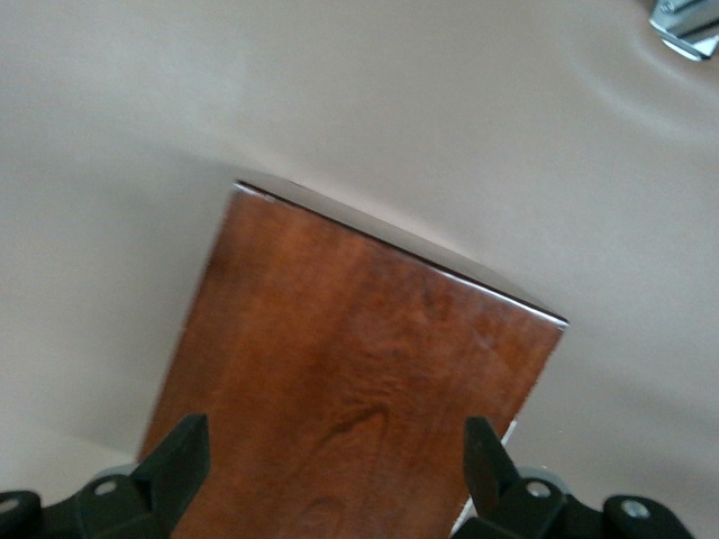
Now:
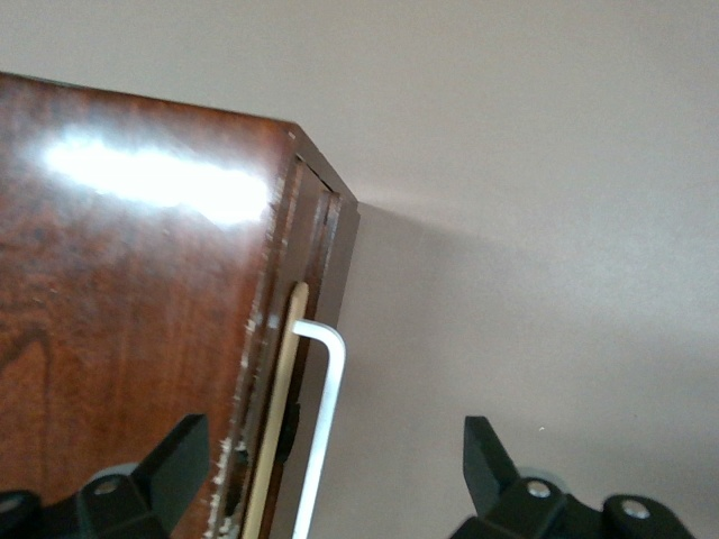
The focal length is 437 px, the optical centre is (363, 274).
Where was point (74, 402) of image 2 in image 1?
[397, 448]
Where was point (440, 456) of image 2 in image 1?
hidden
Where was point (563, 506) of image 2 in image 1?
on the gripper
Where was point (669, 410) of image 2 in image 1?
[636, 431]
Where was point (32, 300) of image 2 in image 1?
[382, 390]
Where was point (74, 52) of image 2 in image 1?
[267, 78]
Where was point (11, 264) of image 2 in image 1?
[373, 367]
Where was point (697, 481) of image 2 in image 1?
[637, 471]
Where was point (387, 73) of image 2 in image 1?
[530, 173]
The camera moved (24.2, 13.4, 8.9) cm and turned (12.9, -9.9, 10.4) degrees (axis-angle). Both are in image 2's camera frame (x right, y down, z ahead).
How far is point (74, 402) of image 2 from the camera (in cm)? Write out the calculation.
Match in image 1: (397, 448)
Lens distortion: small
Without the rotation = (397, 448) rotated by (-12.9, 9.9, -10.4) degrees = (531, 566)
Parallax in x = 531 − 74 = 457 px
Pixels from centre = 531 − 363 = 168 px
Depth = (focal length × move right − pixels from centre × move ahead) ÷ parallax = (437 × 24.2 − 168 × 8.9) ÷ 457 = (10575.4 − 1495.2) ÷ 457 = 9080.2 ÷ 457 = 19.9 cm
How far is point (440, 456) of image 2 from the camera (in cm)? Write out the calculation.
Match in image 1: hidden, so can't triangulate
Estimated depth ≈ 38.3 cm
